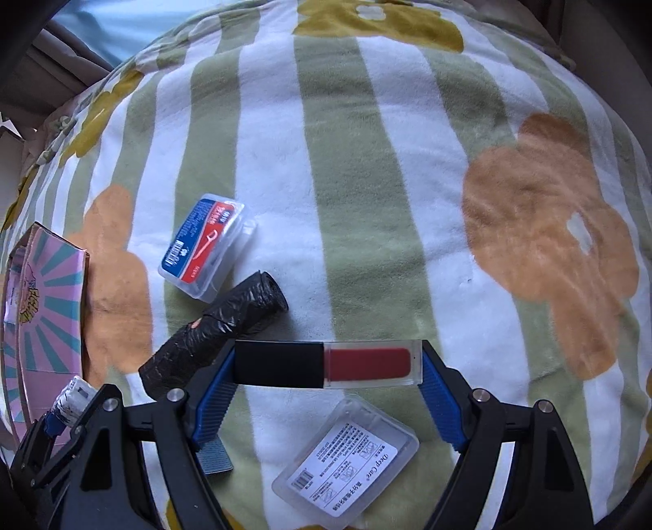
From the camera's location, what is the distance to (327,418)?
0.155 meters

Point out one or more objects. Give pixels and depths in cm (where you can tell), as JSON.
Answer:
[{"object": "lip-gloss tube", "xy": [327, 365], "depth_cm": 10.0}, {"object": "flat clear case", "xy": [346, 461]}]

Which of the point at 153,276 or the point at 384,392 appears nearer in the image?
the point at 384,392

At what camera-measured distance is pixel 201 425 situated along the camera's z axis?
0.062 metres

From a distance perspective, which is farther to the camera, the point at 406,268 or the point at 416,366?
the point at 406,268

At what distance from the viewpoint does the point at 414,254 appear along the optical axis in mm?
179

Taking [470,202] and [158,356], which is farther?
[470,202]

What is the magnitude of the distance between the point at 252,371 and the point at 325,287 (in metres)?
0.094

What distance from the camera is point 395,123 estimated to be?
0.665 ft

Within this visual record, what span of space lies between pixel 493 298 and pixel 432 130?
167 millimetres

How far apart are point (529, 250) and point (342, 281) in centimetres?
15.9

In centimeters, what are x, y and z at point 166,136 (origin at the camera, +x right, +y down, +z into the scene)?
(-21.5, -19.0, 24.3)

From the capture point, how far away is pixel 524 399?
0.409 feet

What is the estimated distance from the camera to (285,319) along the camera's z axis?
0.179 metres

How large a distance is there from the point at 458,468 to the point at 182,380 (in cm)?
17.7

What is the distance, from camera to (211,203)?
0.611 ft

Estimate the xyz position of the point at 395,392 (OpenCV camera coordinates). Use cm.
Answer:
(4.8, 8.0, 15.6)

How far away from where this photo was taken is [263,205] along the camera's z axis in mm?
201
